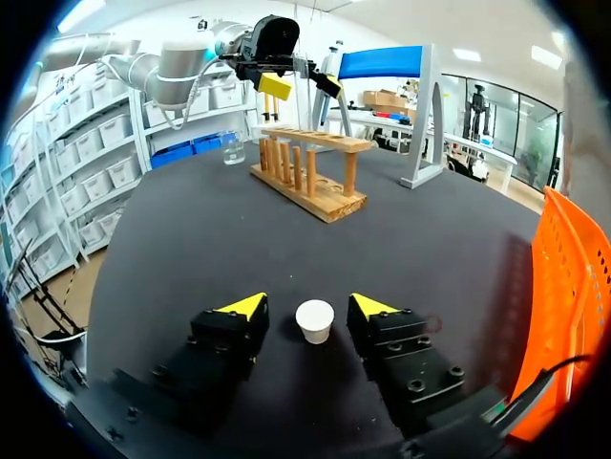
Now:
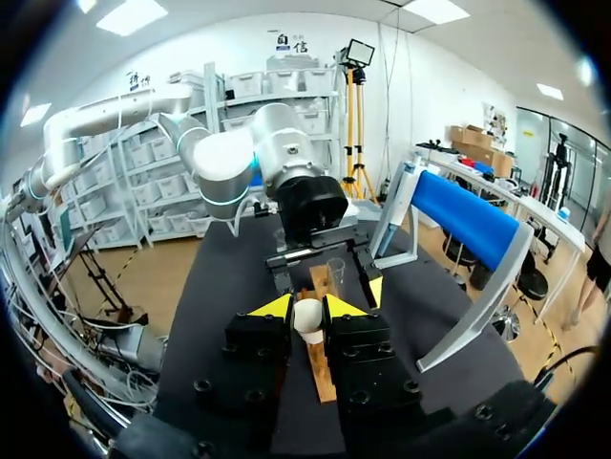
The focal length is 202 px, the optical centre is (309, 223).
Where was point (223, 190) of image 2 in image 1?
[184, 66]
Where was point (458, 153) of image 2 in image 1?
[372, 110]
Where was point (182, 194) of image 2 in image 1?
[109, 192]
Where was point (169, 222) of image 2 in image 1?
[100, 227]
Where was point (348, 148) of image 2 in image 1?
[266, 114]
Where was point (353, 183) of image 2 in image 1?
hidden
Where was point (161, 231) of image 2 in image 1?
[94, 241]
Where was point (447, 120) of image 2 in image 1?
[359, 87]
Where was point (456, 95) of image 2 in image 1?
hidden
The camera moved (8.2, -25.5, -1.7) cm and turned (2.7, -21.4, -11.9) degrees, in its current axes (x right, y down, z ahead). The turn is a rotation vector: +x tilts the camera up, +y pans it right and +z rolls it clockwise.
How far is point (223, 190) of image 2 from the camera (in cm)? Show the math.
Same point in image 1: (184, 66)
Lens distortion: too large to triangulate
Depth ≈ 31.3 cm
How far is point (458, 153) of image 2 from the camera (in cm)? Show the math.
Same point in image 1: (372, 110)
Lens distortion: too large to triangulate
Depth ≈ 173.3 cm
